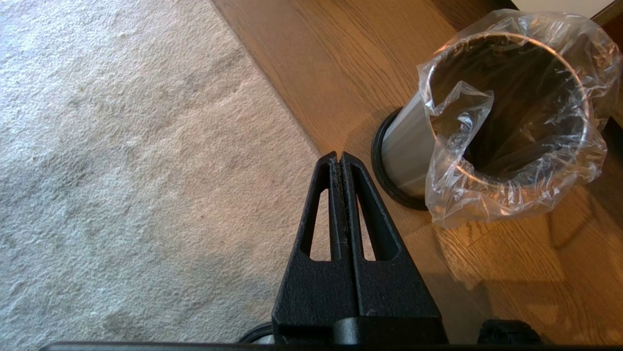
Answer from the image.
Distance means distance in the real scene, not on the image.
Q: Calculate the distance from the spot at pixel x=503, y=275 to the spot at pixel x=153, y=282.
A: Approx. 738 mm.
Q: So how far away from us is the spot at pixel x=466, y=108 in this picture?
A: Approx. 368 mm.
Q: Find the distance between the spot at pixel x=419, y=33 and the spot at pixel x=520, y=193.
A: Approx. 515 mm.
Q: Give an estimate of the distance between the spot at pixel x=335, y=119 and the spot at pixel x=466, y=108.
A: Approx. 367 mm.
